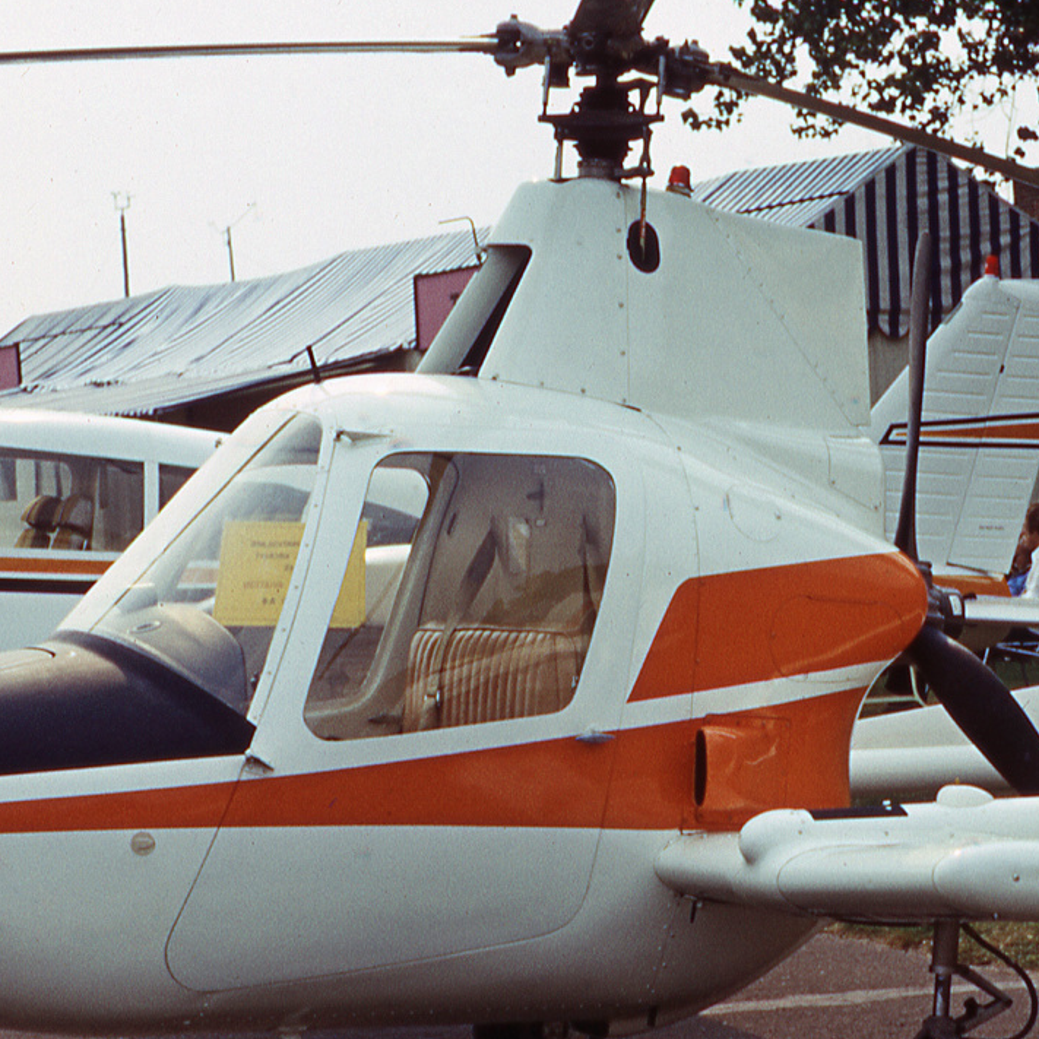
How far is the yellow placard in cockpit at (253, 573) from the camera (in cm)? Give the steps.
Opposite edges: (259, 520), (258, 627)
Real size ~ 25.6 cm
Apparent size = sqrt((259 - 258)**2 + (627 - 520)**2) = 107 px
Focal length ~ 2010 px
Depth = focal length * real size / apparent size = 2010 * 25.6 / 107 = 480.9 cm
